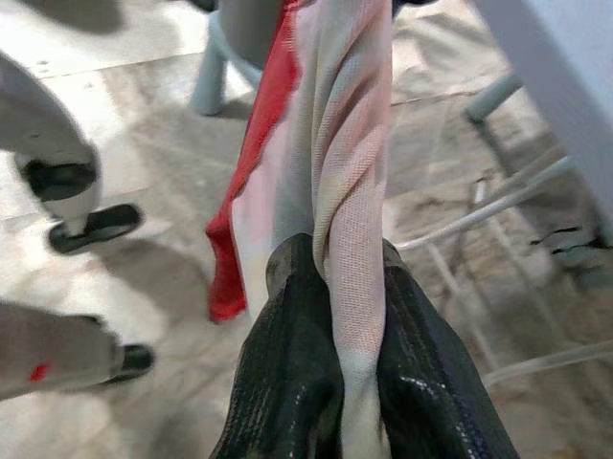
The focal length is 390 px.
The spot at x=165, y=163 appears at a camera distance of 36.1 in.
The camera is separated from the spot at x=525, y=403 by 36.2 in.
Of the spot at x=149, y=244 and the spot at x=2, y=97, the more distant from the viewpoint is the spot at x=149, y=244.
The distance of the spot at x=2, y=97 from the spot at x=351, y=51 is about 16.5 in.
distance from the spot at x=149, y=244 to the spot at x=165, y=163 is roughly 7.9 in
